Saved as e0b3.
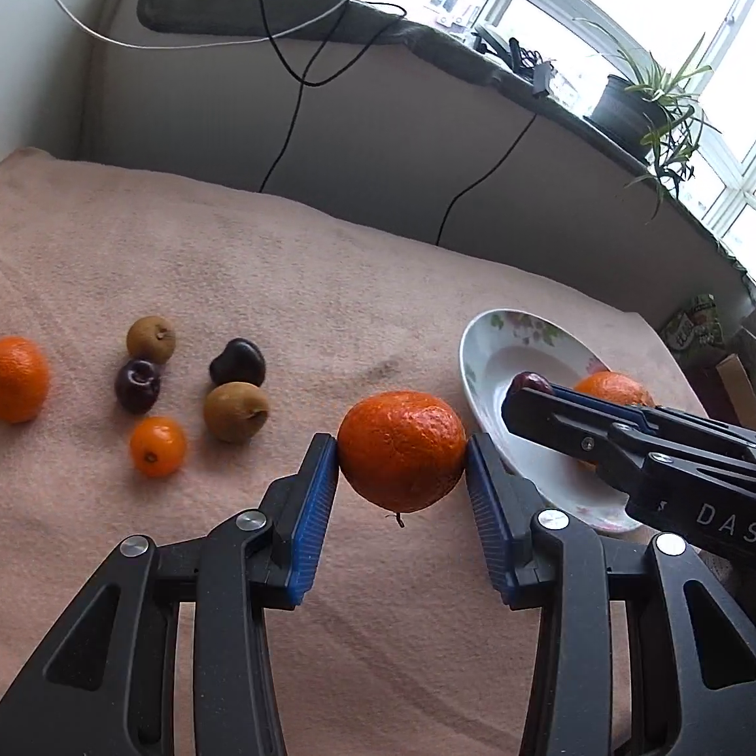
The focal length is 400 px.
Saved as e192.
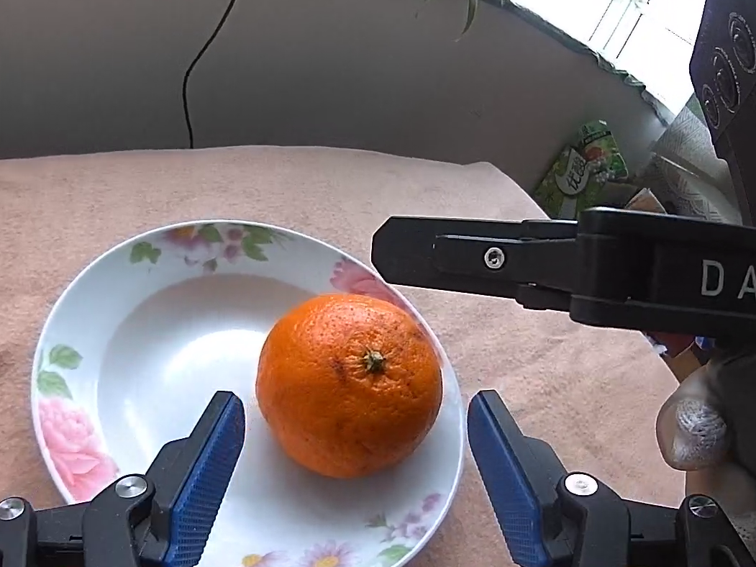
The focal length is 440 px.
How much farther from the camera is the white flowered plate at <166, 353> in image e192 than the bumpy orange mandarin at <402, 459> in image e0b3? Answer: 7.7 cm
